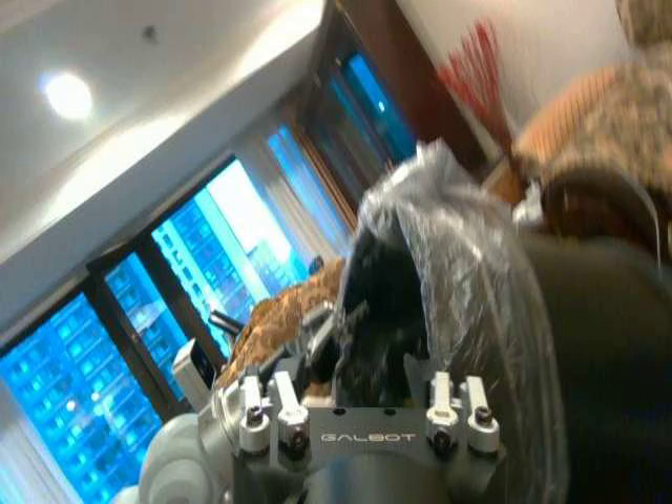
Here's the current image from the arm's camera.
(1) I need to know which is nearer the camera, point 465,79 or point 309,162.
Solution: Point 465,79.
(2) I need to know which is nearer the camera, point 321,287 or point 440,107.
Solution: Point 321,287.
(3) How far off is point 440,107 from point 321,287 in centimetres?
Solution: About 143 centimetres.
